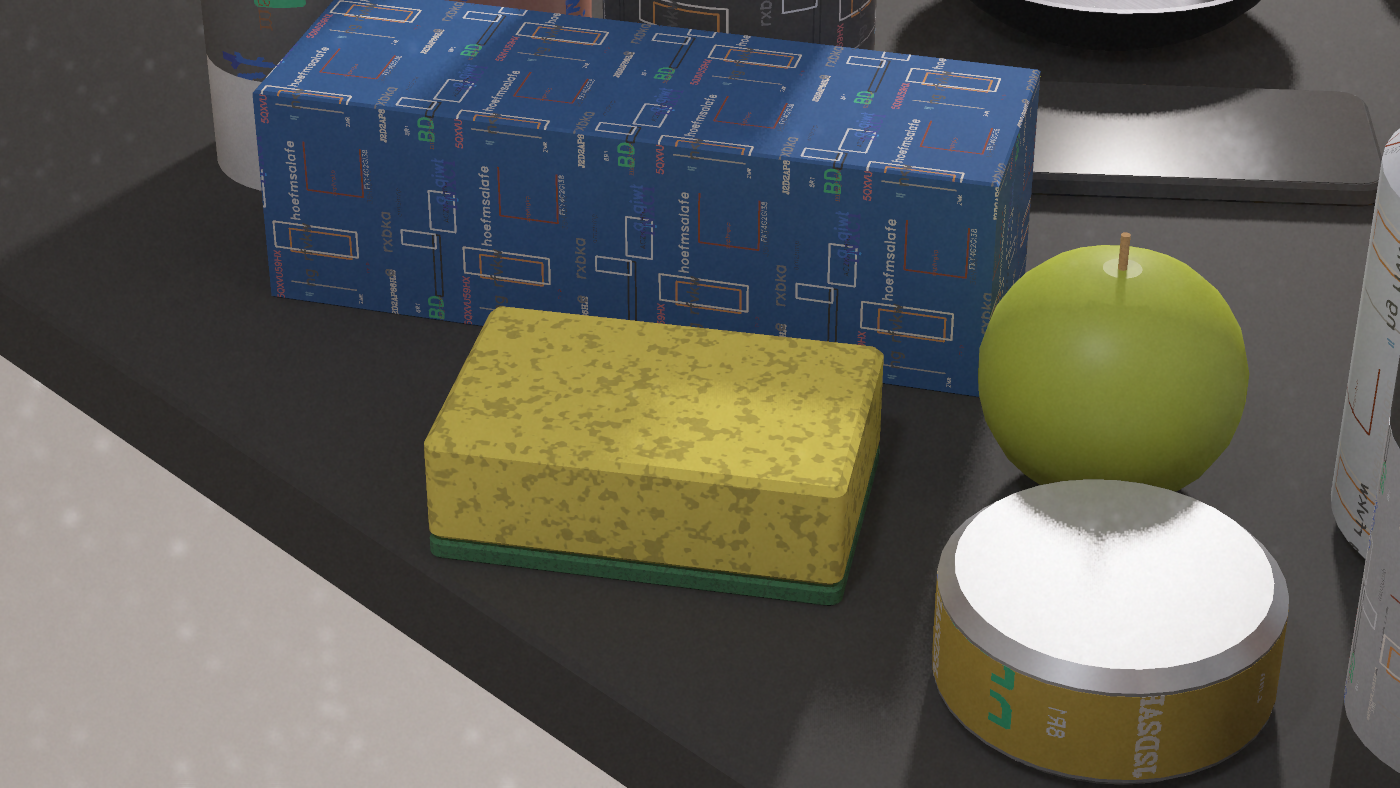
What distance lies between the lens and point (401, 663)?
1.957 metres

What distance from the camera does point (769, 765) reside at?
0.672 meters

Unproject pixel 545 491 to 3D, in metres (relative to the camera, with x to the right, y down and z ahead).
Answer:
(-0.040, 0.025, 0.721)

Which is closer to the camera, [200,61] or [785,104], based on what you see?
[785,104]

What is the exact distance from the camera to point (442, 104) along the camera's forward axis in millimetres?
807

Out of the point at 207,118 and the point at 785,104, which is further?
the point at 207,118

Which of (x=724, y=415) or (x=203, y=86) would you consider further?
(x=203, y=86)

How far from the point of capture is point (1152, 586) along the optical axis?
673mm

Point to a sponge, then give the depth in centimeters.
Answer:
(657, 454), 71.7 centimeters

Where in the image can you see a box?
[647,179]

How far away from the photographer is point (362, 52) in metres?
0.835

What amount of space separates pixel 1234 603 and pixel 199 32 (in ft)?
1.616

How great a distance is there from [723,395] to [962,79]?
0.142 meters

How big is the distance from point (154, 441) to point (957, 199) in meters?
0.247

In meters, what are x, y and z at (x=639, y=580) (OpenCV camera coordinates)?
(-0.016, 0.049, 0.731)

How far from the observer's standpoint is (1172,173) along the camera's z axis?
2.963 ft

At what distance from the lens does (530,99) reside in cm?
81.0

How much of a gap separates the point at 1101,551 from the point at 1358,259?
0.759 ft

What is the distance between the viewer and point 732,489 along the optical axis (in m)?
0.709
